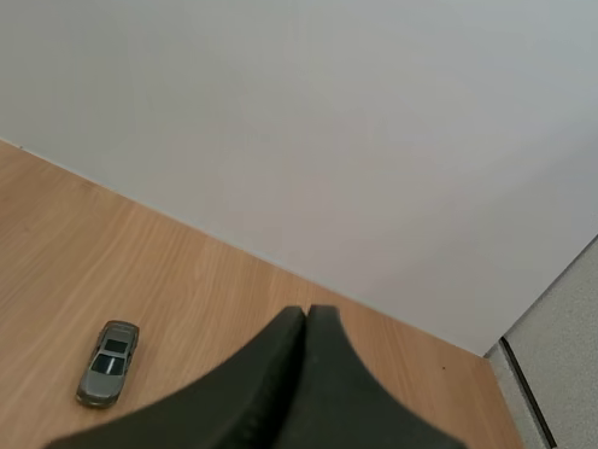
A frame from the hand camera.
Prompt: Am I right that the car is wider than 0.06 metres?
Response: No

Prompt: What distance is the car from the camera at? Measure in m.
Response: 0.304 metres

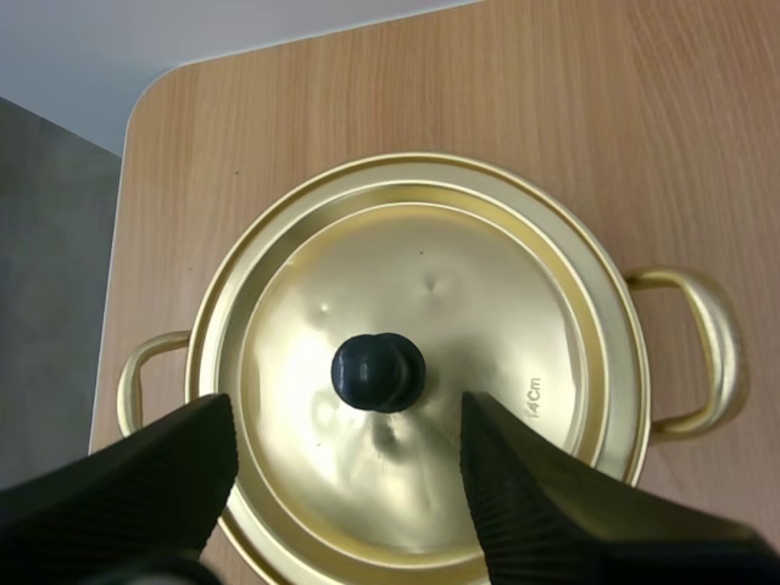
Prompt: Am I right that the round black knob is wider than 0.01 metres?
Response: Yes

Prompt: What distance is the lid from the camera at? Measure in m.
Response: 0.168 metres

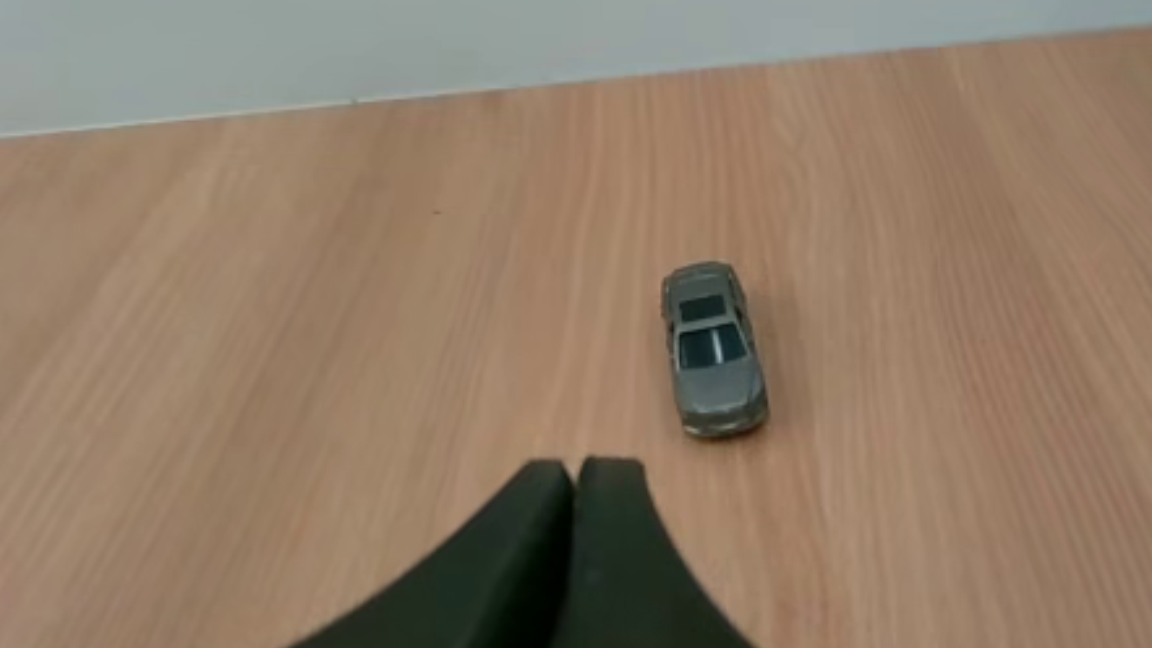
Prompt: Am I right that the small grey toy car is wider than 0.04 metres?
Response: No

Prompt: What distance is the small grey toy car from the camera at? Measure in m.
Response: 0.288 metres

